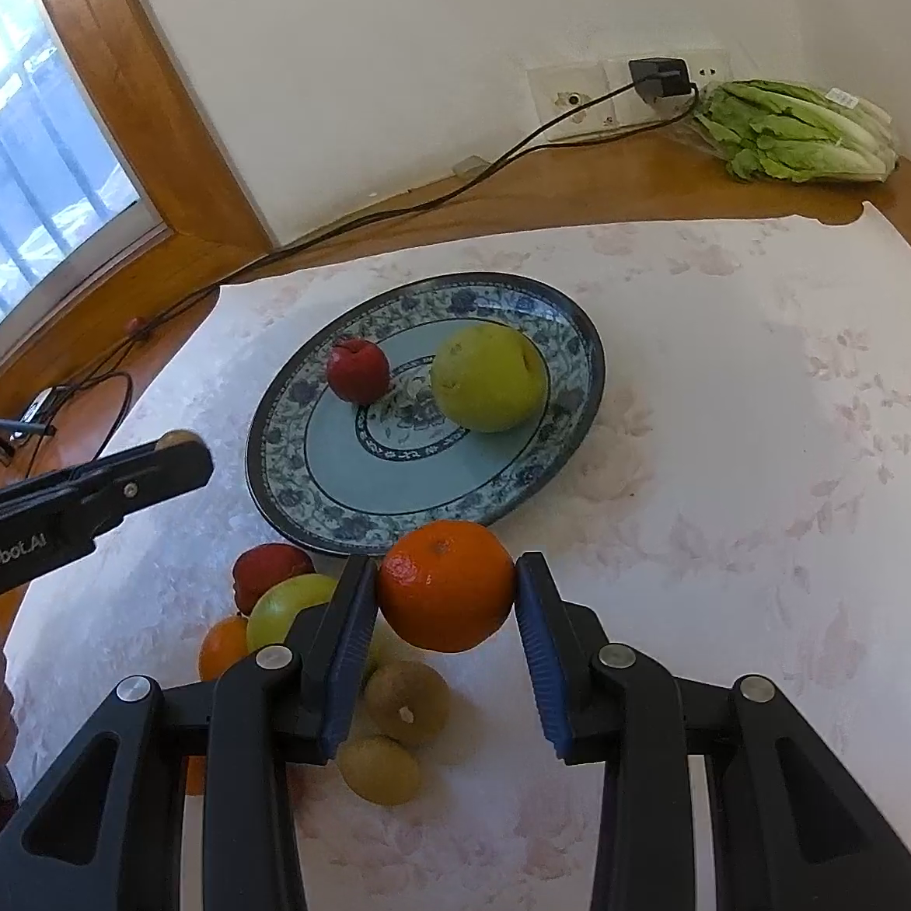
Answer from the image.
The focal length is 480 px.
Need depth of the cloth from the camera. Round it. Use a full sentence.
From where the picture was taken, the cloth is about 14 cm away.
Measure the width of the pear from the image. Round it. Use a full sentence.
Width-wise, the pear comes in at 5 cm.
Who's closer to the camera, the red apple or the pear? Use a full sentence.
Out of the red apple and the pear, closest to the camera is the pear.
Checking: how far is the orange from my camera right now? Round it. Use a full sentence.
From the lens, the orange is about 11 cm away.
